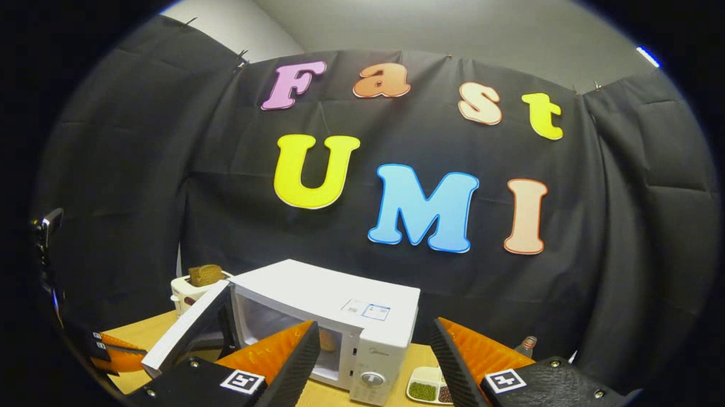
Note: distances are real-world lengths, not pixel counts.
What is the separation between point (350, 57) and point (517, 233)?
113.0 centimetres

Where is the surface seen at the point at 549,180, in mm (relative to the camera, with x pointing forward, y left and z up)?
(636, -670, 120)

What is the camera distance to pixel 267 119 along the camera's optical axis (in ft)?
2.978

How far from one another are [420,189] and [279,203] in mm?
524

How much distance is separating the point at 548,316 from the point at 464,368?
2.808 ft

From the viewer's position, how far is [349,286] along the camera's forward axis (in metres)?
0.529

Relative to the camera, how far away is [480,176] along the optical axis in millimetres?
715

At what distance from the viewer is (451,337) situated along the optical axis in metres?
0.103

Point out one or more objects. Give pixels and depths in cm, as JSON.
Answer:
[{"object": "microwave", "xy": [337, 310], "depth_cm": 38.9}]

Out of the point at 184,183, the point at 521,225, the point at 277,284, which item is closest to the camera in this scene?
the point at 277,284

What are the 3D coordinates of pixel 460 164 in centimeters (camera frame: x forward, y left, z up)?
(73.9, -33.4, 16.0)

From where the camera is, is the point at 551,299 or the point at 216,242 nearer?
the point at 551,299

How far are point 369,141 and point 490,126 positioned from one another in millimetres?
462

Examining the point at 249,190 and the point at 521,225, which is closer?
the point at 521,225

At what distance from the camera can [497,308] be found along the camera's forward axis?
2.018 ft

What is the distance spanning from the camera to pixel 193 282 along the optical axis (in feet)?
1.510

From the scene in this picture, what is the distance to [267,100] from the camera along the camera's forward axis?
894 mm

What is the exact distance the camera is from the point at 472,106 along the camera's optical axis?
763 mm
